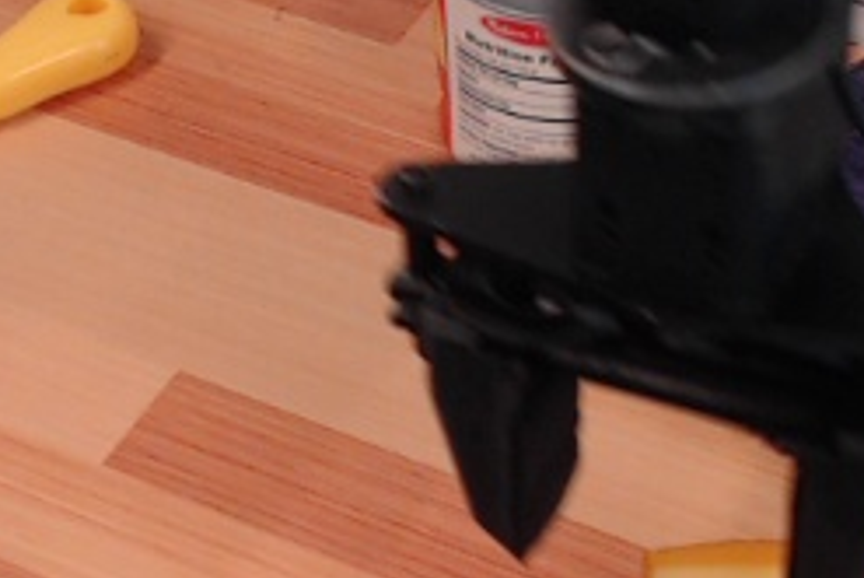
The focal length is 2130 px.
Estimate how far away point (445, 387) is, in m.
0.347
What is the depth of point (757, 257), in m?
0.308
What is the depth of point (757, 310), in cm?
31.3
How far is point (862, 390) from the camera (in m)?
0.317
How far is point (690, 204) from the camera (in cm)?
30.3
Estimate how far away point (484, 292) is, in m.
0.342
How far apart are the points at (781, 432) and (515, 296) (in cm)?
4.9
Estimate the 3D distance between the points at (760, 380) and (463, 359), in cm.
4.8
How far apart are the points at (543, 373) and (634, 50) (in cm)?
8.4
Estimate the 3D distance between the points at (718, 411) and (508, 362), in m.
0.034
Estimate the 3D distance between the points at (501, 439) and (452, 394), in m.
0.011
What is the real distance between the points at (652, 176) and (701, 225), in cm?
1.0
